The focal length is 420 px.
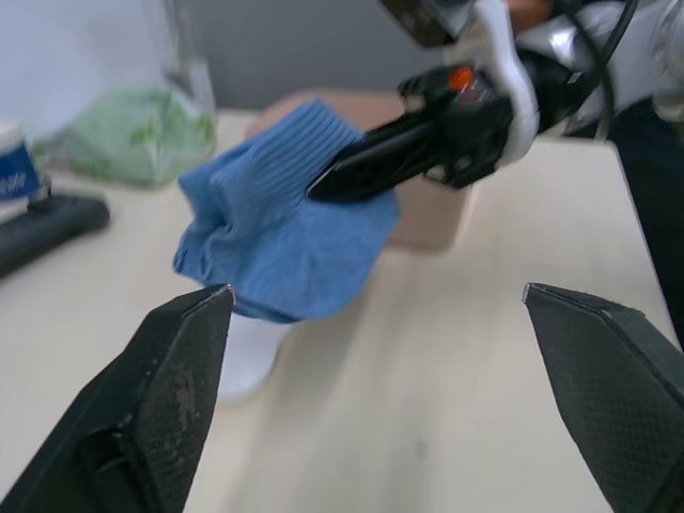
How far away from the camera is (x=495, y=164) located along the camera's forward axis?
0.776 feet

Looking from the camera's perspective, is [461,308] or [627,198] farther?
[627,198]

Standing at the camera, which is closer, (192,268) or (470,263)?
(192,268)

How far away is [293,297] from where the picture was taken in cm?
20.6

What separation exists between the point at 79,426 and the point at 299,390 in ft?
0.816

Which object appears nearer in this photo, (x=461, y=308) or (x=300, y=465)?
(x=300, y=465)

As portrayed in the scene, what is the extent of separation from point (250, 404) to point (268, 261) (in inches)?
5.14

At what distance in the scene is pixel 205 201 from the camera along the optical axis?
191 millimetres

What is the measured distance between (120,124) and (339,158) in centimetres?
45.2

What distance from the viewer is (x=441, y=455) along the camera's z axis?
0.811ft

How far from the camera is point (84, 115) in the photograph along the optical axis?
0.560 m

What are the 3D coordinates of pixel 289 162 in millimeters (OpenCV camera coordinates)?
(-24, -43, 201)

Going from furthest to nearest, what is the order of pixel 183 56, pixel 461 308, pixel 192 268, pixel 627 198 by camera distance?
1. pixel 183 56
2. pixel 627 198
3. pixel 461 308
4. pixel 192 268

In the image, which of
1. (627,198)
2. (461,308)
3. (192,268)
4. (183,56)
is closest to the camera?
(192,268)

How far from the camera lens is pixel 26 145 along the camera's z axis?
1.707ft

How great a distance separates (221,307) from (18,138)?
0.566 m

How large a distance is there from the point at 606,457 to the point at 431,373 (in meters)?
0.233

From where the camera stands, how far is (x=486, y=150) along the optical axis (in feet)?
0.743

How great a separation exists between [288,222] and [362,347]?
0.146 meters

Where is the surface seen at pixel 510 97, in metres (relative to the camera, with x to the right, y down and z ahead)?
(0.086, -0.079, 0.214)

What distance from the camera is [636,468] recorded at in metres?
0.064

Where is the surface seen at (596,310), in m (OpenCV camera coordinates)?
(0.045, 0.010, 0.073)

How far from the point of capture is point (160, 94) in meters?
0.599
